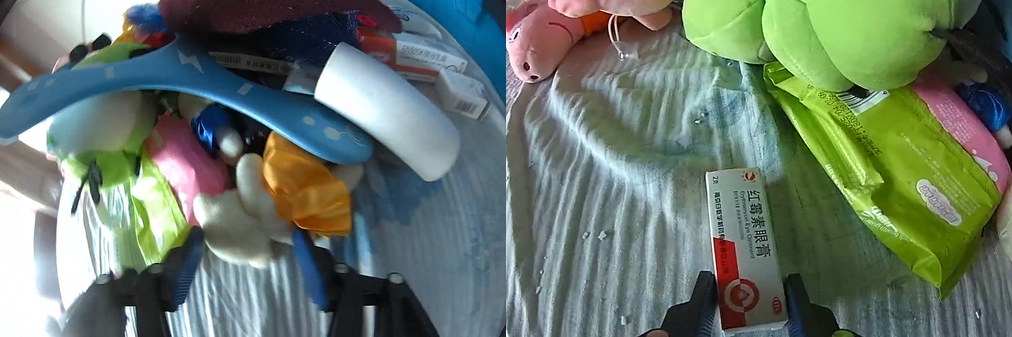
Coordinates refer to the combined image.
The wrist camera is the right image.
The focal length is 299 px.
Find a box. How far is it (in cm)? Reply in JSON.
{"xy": [745, 248], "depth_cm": 11.0}
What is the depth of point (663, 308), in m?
0.118
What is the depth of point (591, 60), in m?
0.205
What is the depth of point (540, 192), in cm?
14.4
